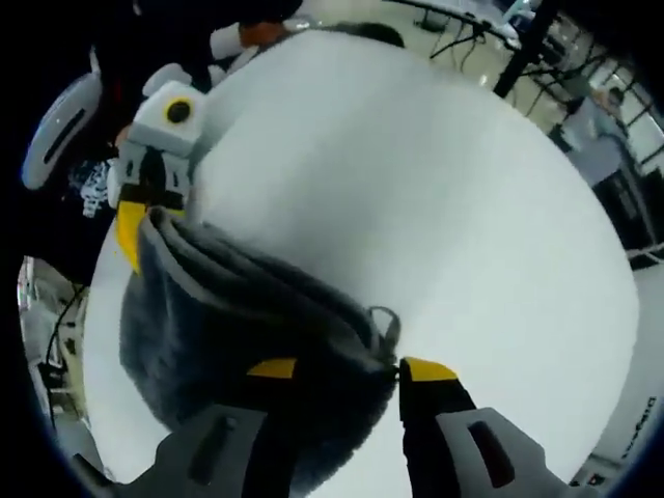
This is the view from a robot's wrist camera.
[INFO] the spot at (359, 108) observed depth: 19.8 centimetres
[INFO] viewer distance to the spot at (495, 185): 18.6 centimetres
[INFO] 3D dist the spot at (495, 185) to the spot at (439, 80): 18.7 centimetres
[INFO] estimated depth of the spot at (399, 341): 15.5 centimetres
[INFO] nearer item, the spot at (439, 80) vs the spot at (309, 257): The spot at (309, 257)
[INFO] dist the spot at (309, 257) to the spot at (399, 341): 9.4 centimetres
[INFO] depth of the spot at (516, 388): 14.6 centimetres
